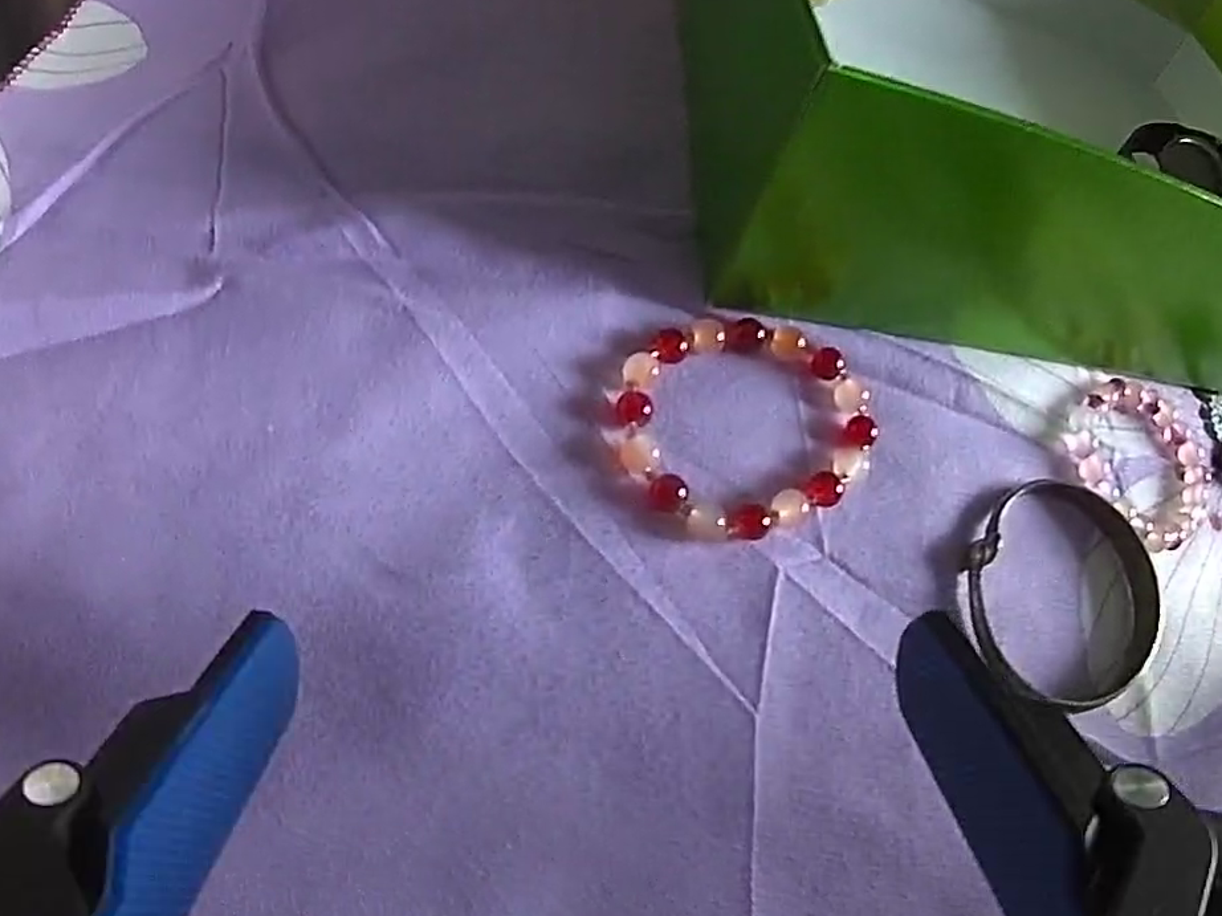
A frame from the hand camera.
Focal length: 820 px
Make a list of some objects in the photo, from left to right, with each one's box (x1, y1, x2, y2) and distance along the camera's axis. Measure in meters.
dark metal bangle: [965, 480, 1161, 712]; 0.174 m
pink beaded bracelet: [1063, 376, 1210, 551]; 0.202 m

